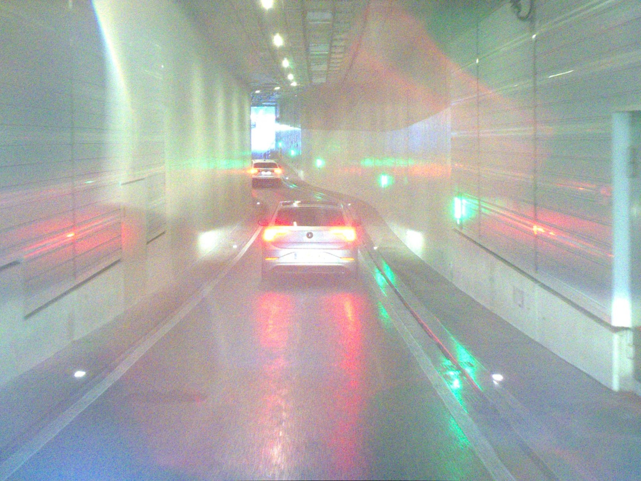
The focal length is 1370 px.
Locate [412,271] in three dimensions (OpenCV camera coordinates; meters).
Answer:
(1.84, 0.62, 27.36)

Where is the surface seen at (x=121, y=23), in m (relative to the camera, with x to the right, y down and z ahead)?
(-2.49, -2.70, 17.22)

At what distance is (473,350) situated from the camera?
14.6 metres

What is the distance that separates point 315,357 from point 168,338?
7.78 meters

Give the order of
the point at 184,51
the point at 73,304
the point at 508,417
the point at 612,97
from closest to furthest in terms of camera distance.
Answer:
the point at 508,417 < the point at 612,97 < the point at 73,304 < the point at 184,51

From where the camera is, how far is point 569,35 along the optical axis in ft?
42.4

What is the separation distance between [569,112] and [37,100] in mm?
4937

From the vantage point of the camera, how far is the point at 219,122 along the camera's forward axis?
32.7 m

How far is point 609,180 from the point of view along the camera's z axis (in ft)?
36.5

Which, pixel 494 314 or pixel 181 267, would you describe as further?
pixel 181 267

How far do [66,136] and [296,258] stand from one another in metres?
9.85

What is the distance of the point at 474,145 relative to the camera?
68.6ft

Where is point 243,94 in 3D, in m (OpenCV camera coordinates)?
(-2.34, -4.41, 41.86)

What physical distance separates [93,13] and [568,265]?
5897 millimetres

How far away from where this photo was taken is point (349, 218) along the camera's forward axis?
23.1 m

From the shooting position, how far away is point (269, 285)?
23.0m

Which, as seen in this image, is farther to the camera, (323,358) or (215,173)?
(215,173)

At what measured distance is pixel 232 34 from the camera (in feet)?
96.0

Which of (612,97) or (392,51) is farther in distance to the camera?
(392,51)

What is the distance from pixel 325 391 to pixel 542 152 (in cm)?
925

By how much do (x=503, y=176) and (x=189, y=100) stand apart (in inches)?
368

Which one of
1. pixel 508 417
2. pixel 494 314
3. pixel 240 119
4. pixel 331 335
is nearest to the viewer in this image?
pixel 508 417

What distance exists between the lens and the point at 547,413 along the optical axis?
1006 centimetres
